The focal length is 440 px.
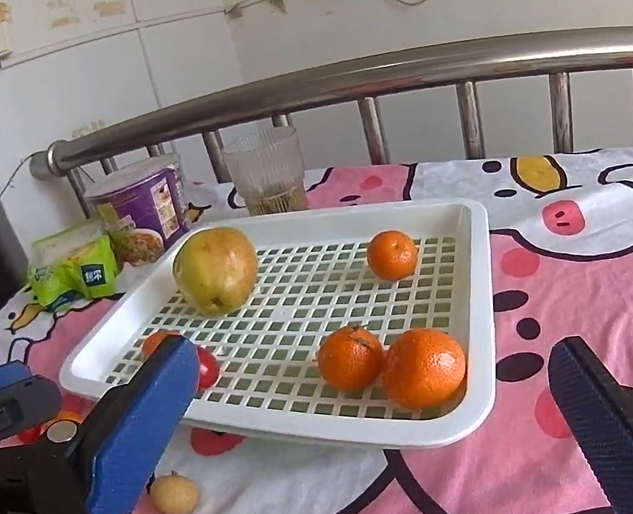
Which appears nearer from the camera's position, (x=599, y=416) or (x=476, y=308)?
(x=599, y=416)

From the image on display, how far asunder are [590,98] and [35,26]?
177.1cm

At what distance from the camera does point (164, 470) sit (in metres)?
0.25

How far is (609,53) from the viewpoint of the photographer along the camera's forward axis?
436 millimetres

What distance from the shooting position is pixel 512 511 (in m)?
0.17

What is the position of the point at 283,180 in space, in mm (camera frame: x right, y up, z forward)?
(-35, 80, 461)

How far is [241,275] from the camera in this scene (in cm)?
34.5

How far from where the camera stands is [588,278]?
0.946 feet

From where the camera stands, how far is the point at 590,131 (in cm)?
134.6

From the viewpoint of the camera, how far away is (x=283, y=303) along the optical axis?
36.2 cm

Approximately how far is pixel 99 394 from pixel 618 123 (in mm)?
1707

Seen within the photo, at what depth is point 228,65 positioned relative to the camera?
1.67 m

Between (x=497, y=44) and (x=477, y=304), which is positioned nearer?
(x=477, y=304)

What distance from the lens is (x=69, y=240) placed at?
1.658 ft

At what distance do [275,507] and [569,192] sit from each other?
0.39 meters

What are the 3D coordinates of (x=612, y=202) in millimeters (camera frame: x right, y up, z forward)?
(284, 48, 354)

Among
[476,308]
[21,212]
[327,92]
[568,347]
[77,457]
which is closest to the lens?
[77,457]

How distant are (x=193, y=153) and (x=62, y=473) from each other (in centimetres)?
153.6

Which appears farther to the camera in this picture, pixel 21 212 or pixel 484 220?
pixel 21 212

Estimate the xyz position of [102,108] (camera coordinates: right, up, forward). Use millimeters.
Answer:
(-623, 404, 1103)

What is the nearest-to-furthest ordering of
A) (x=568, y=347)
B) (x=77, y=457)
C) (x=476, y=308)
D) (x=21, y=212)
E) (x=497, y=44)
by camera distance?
(x=77, y=457) → (x=568, y=347) → (x=476, y=308) → (x=497, y=44) → (x=21, y=212)

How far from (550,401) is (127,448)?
0.730 ft

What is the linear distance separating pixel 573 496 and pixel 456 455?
67 millimetres
